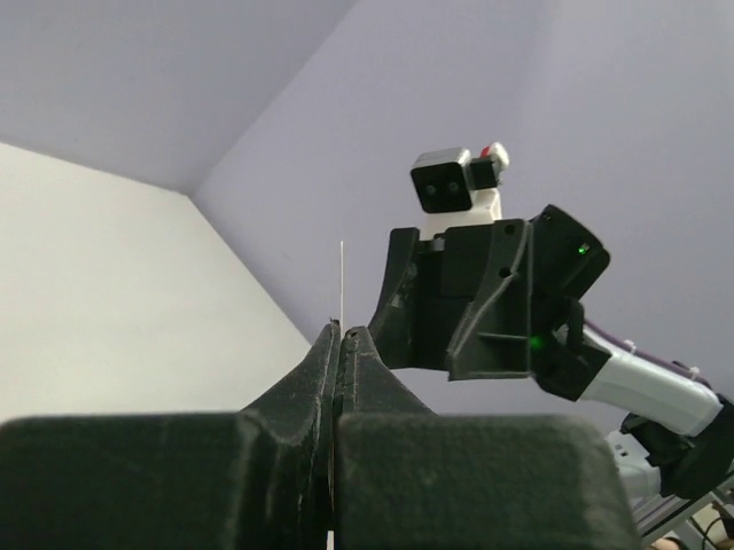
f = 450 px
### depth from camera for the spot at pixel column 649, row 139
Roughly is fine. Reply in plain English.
Maybe 73 cm.

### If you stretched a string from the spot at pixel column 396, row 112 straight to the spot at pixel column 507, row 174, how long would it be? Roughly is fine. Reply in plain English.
Straight line: 24 cm.

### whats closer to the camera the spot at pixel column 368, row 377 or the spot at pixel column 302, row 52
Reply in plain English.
The spot at pixel column 368, row 377, by the look of it.

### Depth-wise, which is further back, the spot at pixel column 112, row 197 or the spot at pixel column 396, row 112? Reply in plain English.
The spot at pixel column 396, row 112 lies farther out.

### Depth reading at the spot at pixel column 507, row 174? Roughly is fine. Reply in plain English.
It's roughly 80 cm from the lens.

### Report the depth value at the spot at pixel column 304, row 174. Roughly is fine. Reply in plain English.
It's about 92 cm away.

